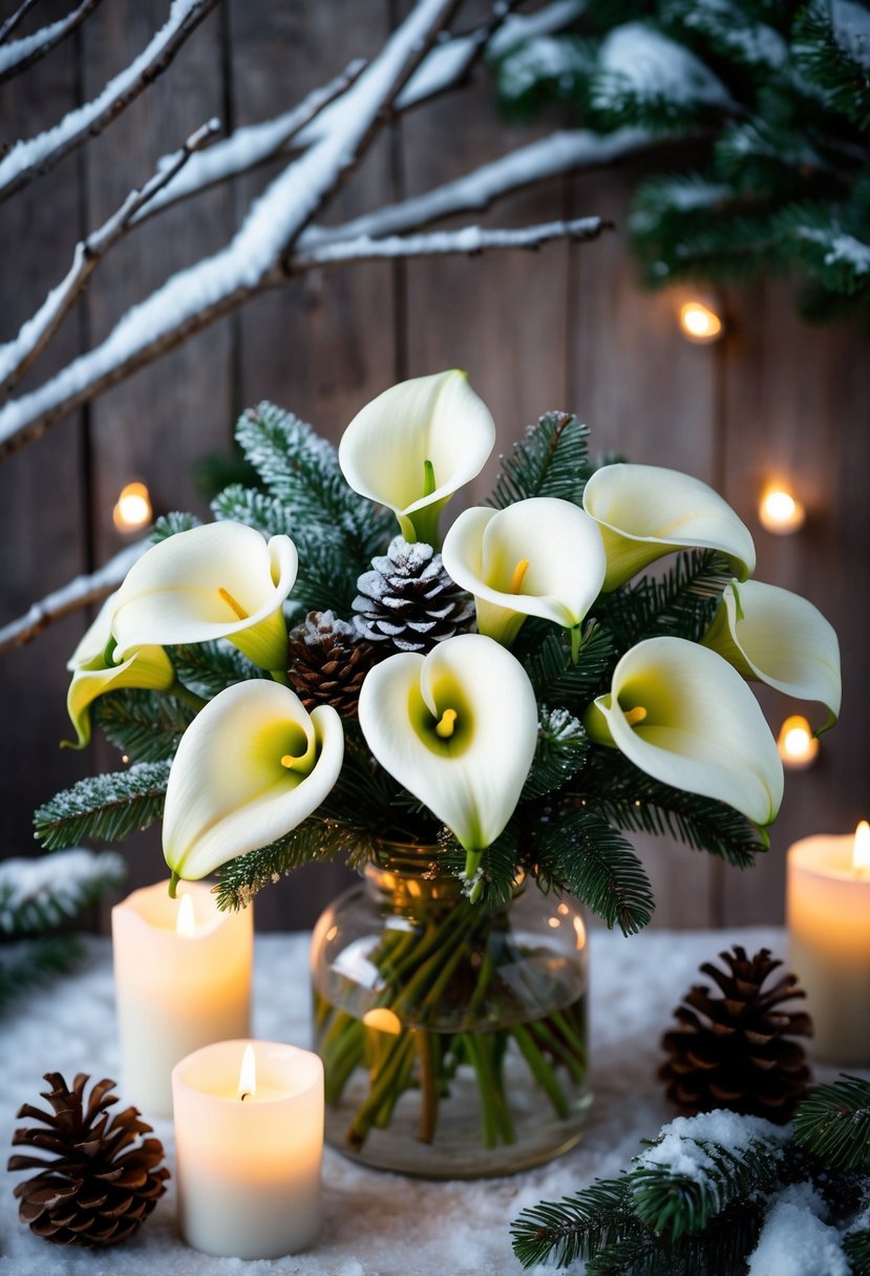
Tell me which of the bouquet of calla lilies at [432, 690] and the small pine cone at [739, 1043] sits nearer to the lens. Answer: The bouquet of calla lilies is closer.
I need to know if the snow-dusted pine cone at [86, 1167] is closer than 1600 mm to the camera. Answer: Yes.
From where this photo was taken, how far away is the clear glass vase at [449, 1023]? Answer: It's 931 mm away.
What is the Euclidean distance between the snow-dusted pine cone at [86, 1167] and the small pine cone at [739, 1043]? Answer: About 329 mm, straight-line.
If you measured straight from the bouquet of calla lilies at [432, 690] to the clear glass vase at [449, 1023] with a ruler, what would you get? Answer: About 198 mm apart.
